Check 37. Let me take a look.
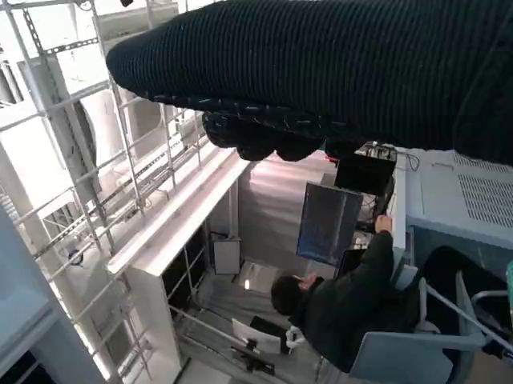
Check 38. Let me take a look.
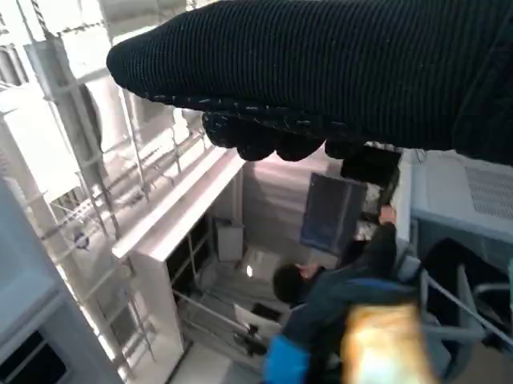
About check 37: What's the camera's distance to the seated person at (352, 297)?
I'd estimate 121.6 cm.
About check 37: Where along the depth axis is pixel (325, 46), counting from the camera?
Somewhere near 6.2 cm.
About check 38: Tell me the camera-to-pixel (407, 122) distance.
About 6.2 cm from the camera.
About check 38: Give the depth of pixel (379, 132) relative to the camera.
6.5 cm.
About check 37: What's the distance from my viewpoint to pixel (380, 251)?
It's about 126.6 cm away.
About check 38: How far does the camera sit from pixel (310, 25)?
6.3 cm.
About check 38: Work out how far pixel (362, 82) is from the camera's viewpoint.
Around 6.1 cm.
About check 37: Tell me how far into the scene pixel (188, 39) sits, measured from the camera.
It's roughly 7.3 cm from the lens.
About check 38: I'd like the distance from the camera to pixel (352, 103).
I'd estimate 6.3 cm.
